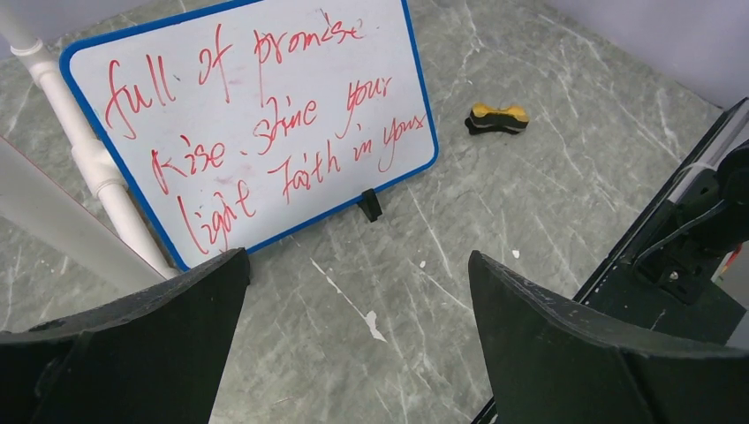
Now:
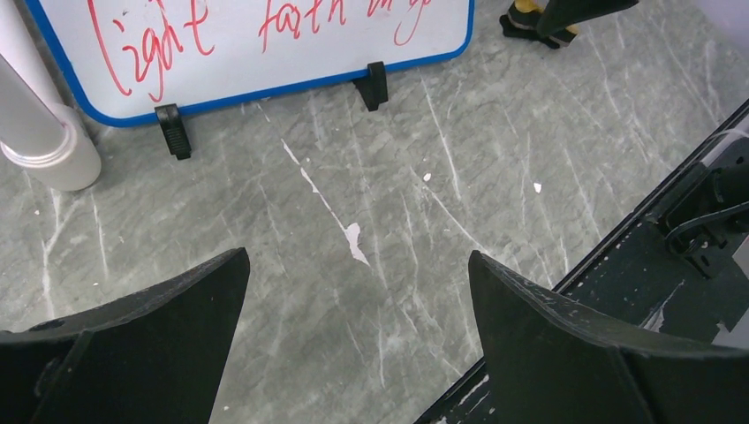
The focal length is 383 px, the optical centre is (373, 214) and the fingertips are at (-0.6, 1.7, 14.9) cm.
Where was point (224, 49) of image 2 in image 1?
[262, 209]
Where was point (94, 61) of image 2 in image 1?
[186, 239]
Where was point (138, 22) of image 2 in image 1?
[208, 209]
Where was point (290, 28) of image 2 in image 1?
[303, 184]
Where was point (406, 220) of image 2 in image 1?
[410, 301]
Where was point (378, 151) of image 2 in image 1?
[382, 252]
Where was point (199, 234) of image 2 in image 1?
[262, 339]
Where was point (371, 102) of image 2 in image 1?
[371, 216]
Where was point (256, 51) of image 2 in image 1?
[283, 205]
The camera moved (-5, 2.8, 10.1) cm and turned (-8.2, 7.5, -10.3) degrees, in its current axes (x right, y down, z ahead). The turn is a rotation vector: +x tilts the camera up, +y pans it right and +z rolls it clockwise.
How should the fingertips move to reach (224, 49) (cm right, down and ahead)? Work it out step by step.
Match in image 1: (262, 209)
Lens distortion: small
With the camera's turn undone = (262, 209) rotated by (8.2, -7.5, 10.3) degrees = (211, 126)
Disparity in y = 126 - 49 = 77 px
Pixels from centre = 126 - 214 = -88 px
Depth = (focal length * move down - pixels from centre * move ahead) / disparity = (383 * 2.8 - (-88) * 10.1) / 77 = (1072.4 - (-888.8)) / 77 = 1961.2 / 77 = 25.5 cm
Right of the camera = (x - centre x) * depth / focal length = (224 - 373) * 25.5 / 383 = -9.9 cm
Down from the camera = (y - centre y) * depth / focal length = (49 - 214) * 25.5 / 383 = -11.0 cm
From the fingertips = (right, down, depth) - fingertips = (-9.9, -11.0, 25.5) - (-0.6, 1.7, 14.9) = (-9.3, -12.7, 10.6) cm
Is that point where the fingertips would close? no
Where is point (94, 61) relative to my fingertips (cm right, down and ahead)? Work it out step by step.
Match in image 1: (186, 239)
Lens distortion: small
With the camera's turn undone = (186, 239) rotated by (8.2, -7.5, 10.3) degrees = (121, 143)
Disparity in y = 143 - 61 = 82 px
Pixels from centre = 143 - 214 = -71 px
Depth = (focal length * move down - pixels from centre * move ahead) / disparity = (383 * 2.8 - (-71) * 10.1) / 82 = (1072.4 - (-717.1)) / 82 = 1789.5 / 82 = 21.8 cm
Right of the camera: about -16.1 cm
Down from the camera: about -8.9 cm
From the fingertips = (right, down, depth) - fingertips = (-16.1, -8.9, 21.8) - (-0.6, 1.7, 14.9) = (-15.5, -10.6, 6.9) cm
Is that point where the fingertips would close? no
